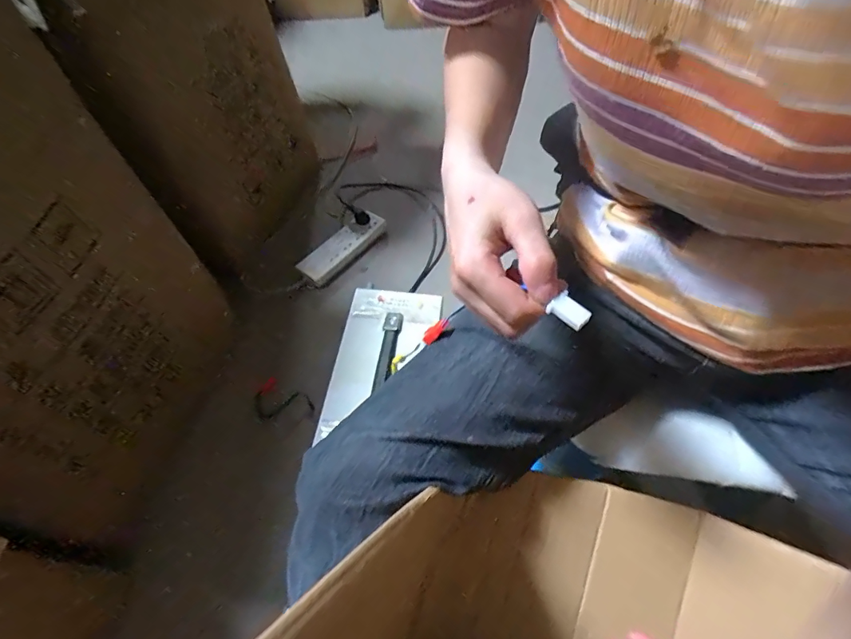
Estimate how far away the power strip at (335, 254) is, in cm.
101.2
